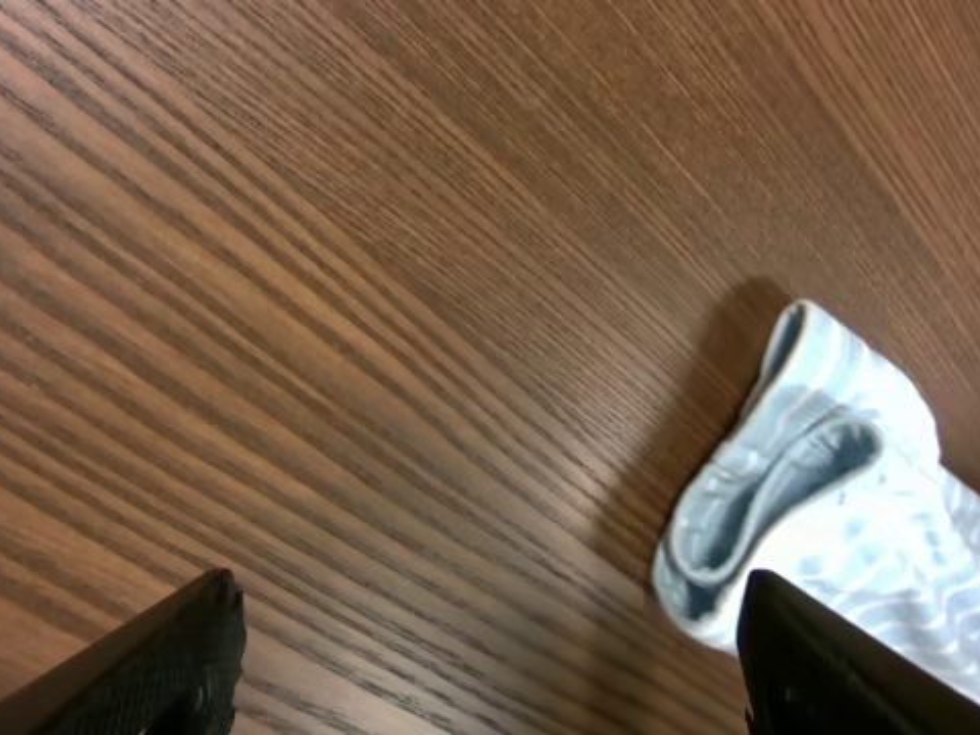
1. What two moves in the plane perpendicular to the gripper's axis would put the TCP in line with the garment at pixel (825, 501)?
right: 10.5cm, down: 5.8cm
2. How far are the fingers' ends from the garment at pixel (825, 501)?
15.7cm
